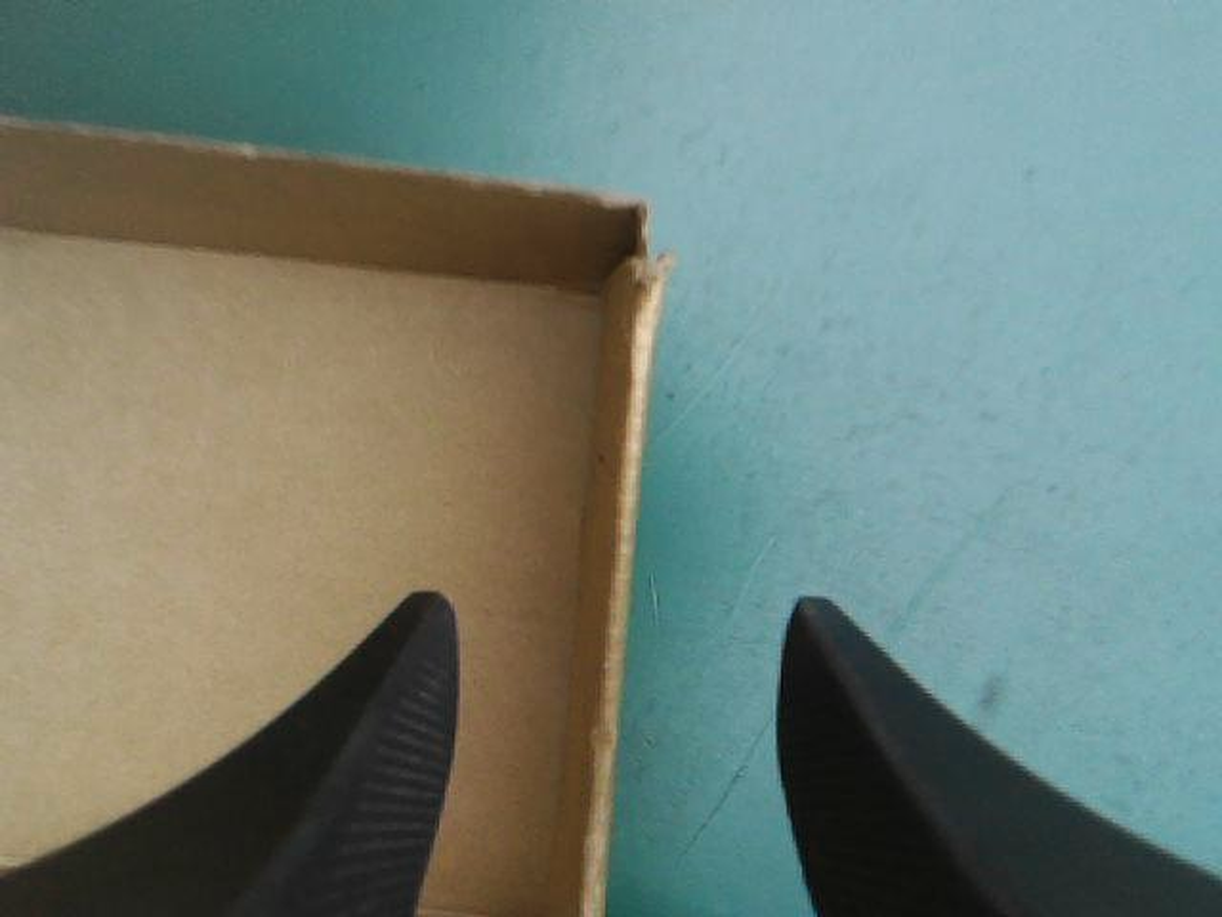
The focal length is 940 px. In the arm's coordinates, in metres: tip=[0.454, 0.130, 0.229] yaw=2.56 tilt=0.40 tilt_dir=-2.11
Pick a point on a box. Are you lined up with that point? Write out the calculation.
Box: pixel (312, 390)
Spot straight below the gripper: (620, 549)
Error right in the picture ≈ -0.085 m
Error up in the picture ≈ 0.041 m
Picture right, in the arm's axes = (cos(yaw), sin(yaw)) = (cos(2.56), sin(2.56)) = (-0.836, 0.549)
Picture up, in the arm's axes = (-sin(yaw), cos(yaw)) = (-0.549, -0.836)
Move = error right · picture right + error up · picture up = -0.085 · (-0.836, 0.549) + 0.041 · (-0.549, -0.836) = (0.049, -0.081) m
Goal = tip + move = (0.454, 0.130) + (0.049, -0.081) = (0.503, 0.049) m
Length of the move = √(0.049² + (-0.081)²) = 0.095 m
Lined up (within 0.02 m)? 0.095 ≥ 0.02, so no
